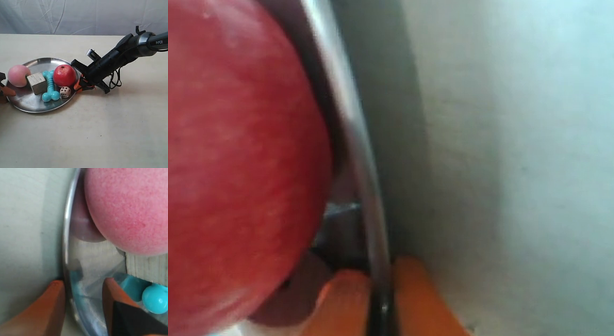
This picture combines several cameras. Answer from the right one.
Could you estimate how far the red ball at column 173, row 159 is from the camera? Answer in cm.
8.5 cm, roughly.
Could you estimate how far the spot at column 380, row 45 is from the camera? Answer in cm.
10.7 cm, roughly.
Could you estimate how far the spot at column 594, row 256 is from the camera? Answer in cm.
9.3 cm, roughly.
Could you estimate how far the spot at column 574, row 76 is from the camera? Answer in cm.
8.2 cm, roughly.
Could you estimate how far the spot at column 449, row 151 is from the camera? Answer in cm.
10.6 cm, roughly.
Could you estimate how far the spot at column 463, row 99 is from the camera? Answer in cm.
9.8 cm, roughly.
